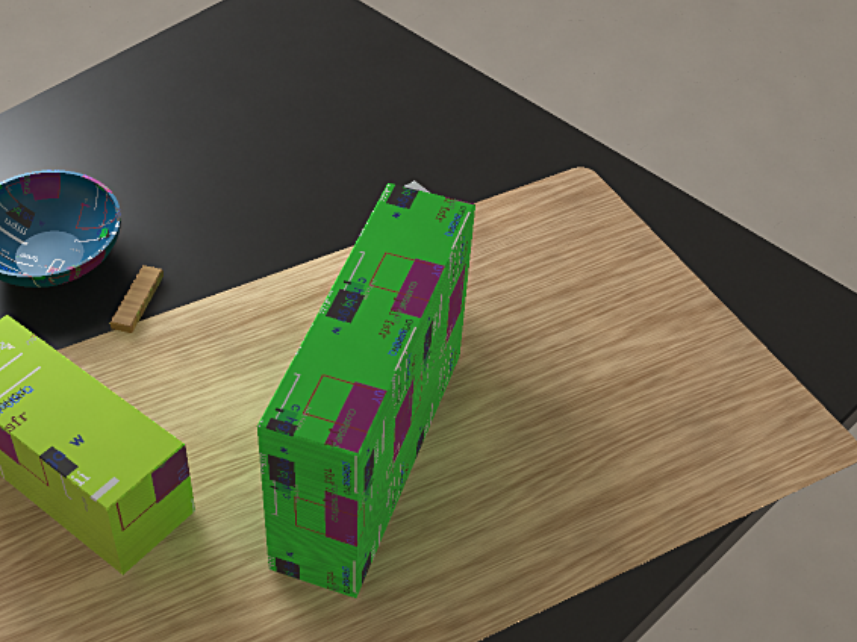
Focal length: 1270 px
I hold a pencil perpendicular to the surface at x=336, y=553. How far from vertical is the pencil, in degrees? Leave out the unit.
90

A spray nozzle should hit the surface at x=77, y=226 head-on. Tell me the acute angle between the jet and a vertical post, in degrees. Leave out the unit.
30

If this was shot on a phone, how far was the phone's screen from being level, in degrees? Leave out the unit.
43

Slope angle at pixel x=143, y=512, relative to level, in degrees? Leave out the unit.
90

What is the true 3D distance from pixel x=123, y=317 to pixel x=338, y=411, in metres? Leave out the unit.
0.262

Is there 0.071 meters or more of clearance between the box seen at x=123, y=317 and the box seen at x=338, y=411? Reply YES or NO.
YES

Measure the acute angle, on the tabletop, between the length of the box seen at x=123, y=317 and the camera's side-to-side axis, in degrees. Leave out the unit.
76

